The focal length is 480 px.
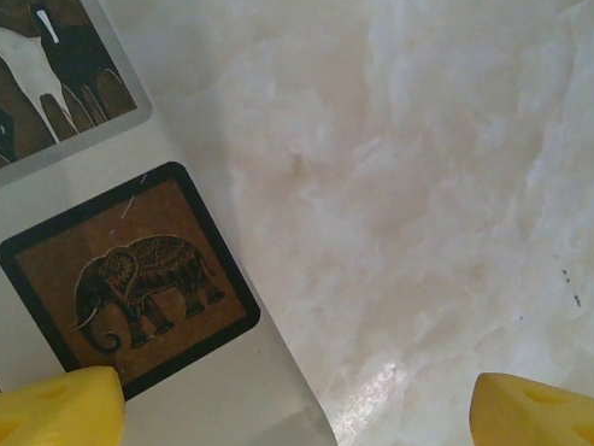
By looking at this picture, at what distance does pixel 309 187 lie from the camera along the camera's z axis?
19.4cm

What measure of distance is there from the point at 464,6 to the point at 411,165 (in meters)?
0.078

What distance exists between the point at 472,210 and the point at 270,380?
14.6 cm

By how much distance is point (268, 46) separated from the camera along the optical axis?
0.620ft

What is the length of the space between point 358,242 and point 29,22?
0.143 meters

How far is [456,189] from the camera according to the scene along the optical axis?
212 mm

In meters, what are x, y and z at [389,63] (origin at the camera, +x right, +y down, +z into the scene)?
(0.040, -0.069, 0.204)

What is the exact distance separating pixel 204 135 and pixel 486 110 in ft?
0.421

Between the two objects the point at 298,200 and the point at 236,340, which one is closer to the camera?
the point at 236,340

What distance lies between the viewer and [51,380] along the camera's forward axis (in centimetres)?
8.4

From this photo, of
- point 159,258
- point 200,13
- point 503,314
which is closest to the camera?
point 159,258

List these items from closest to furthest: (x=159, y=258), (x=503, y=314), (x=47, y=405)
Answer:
1. (x=47, y=405)
2. (x=159, y=258)
3. (x=503, y=314)

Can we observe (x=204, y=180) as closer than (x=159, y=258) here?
No

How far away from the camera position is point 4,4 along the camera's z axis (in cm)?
8.8

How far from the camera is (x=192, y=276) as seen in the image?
98 millimetres

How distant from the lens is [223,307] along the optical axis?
10.0cm

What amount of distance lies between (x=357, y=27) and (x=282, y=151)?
63 mm

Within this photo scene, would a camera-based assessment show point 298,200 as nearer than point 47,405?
No

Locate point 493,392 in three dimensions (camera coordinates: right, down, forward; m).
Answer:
(0.036, 0.031, 0.086)

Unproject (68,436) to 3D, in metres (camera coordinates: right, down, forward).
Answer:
(-0.036, 0.033, 0.073)

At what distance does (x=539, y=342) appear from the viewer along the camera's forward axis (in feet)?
0.738

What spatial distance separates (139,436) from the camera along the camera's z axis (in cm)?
9.5

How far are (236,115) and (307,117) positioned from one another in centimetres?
2.9
